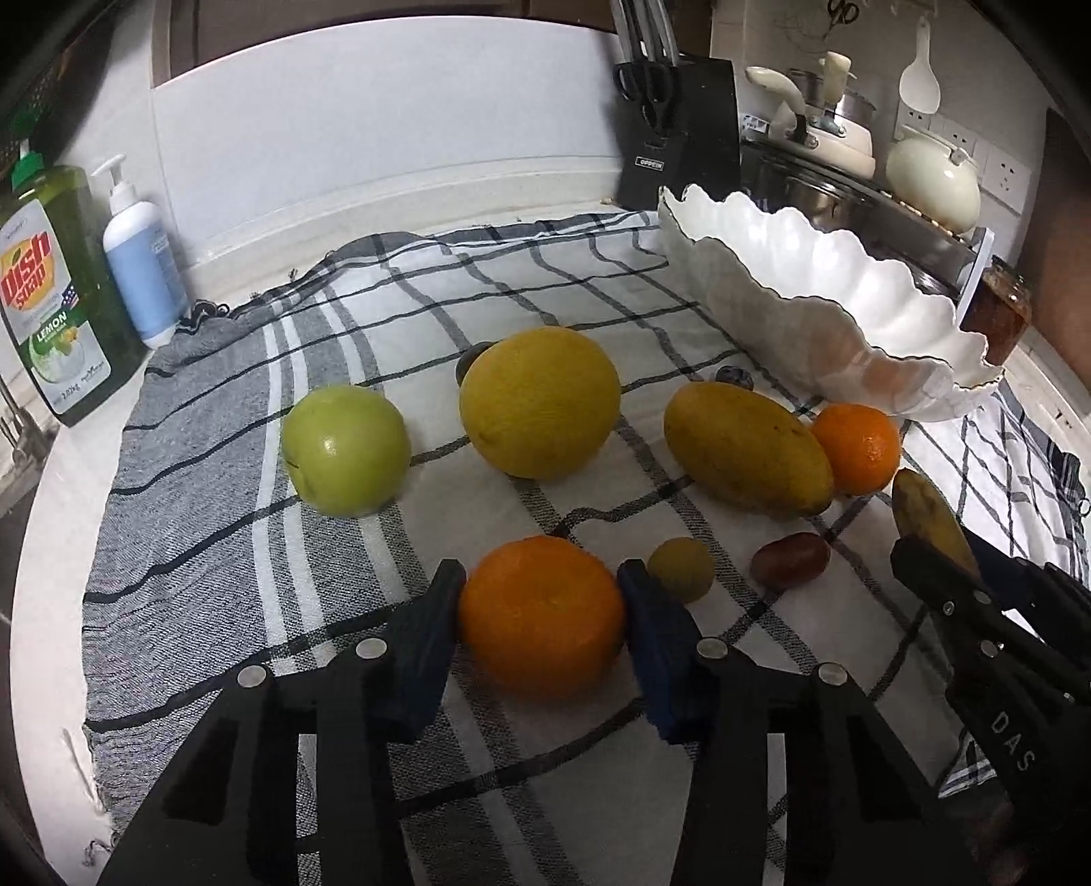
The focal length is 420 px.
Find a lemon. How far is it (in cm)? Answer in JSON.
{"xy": [539, 401], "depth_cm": 13.3}
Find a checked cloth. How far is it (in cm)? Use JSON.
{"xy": [213, 573], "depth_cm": 12.7}
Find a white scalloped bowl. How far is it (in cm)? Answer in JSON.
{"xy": [843, 324], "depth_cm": 13.8}
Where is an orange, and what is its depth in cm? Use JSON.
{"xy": [539, 607], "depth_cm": 9.0}
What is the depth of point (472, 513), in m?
0.15
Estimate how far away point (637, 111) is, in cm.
34.6
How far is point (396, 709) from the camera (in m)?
0.06
